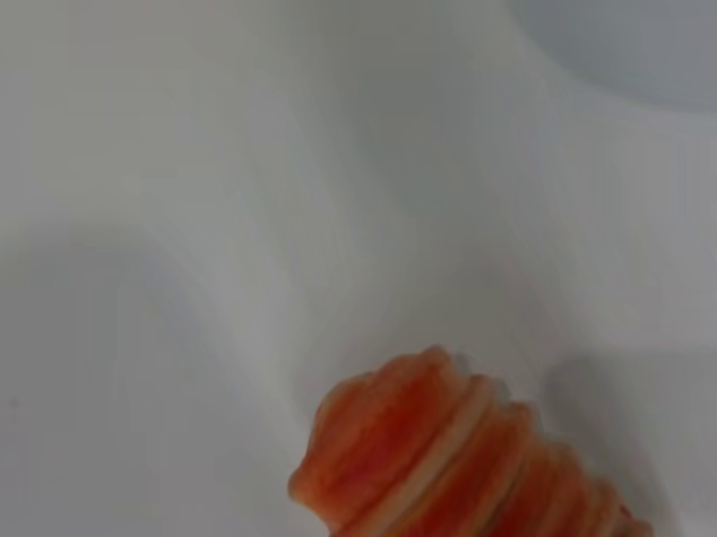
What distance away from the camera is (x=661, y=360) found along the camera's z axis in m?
0.21

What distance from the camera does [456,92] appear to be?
22.8 cm

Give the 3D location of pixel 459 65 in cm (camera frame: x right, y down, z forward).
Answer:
(3.4, -6.8, 23.0)

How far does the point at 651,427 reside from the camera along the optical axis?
0.693 ft

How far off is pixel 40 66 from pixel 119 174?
4.4 cm

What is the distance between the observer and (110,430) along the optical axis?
7.93 inches

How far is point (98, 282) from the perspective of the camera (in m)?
0.21

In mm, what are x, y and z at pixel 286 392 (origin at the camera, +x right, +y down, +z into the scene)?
(-22, 38, 207)

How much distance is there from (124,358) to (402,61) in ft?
0.42

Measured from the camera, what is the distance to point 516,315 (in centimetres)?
21.5

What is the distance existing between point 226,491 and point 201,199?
0.290 ft

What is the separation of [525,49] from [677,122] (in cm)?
5.7

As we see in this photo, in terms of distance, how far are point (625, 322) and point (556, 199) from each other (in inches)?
1.76

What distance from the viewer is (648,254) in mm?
222

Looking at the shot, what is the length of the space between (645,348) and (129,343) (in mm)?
159

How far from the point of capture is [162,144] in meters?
0.22

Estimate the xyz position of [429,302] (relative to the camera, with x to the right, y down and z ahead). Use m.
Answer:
(0.022, 0.011, 0.214)

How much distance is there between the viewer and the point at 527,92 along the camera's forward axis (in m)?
0.23
